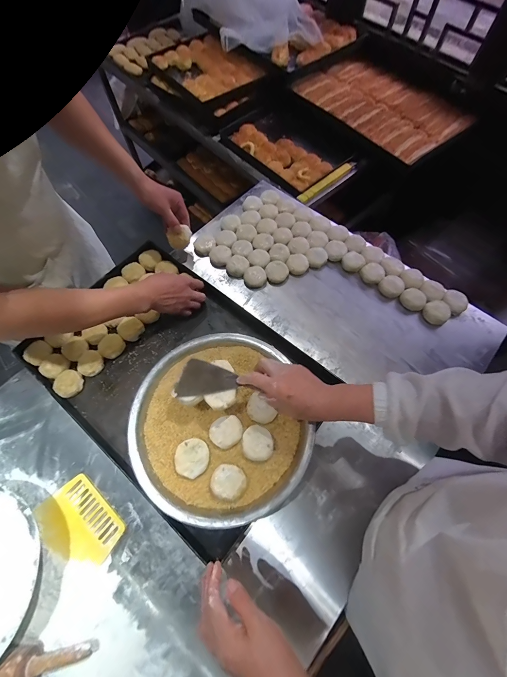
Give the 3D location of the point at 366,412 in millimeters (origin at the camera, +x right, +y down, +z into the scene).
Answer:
(157, 102, 392)

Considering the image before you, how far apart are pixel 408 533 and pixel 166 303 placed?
1.789 ft

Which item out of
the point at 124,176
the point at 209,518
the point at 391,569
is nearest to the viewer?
the point at 391,569

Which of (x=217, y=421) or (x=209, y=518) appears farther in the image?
(x=217, y=421)

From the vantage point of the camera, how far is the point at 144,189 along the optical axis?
0.655 meters

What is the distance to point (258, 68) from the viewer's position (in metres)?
1.049

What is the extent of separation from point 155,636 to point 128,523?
0.175 meters

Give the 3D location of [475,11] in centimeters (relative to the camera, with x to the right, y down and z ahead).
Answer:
(68.3, -100.6, 87.3)

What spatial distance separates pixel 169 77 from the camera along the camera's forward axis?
3.504 feet

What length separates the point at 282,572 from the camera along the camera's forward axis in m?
0.499

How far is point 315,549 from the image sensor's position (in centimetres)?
51.3

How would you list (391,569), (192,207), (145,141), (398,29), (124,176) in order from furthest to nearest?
(192,207) > (145,141) > (398,29) > (124,176) > (391,569)

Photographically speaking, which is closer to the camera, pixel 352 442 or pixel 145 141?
pixel 352 442

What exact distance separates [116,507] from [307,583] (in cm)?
37.2

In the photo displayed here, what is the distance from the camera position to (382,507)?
0.428 m

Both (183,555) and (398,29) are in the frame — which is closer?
(183,555)

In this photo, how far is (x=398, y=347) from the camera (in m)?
0.682

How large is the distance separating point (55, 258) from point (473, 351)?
100.8cm

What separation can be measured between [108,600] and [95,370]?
1.385ft

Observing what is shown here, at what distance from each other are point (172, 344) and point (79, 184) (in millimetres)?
2163

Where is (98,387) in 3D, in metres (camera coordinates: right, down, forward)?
(-0.350, 0.110, 0.639)

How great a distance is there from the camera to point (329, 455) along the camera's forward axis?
57.9cm

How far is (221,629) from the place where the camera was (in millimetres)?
327
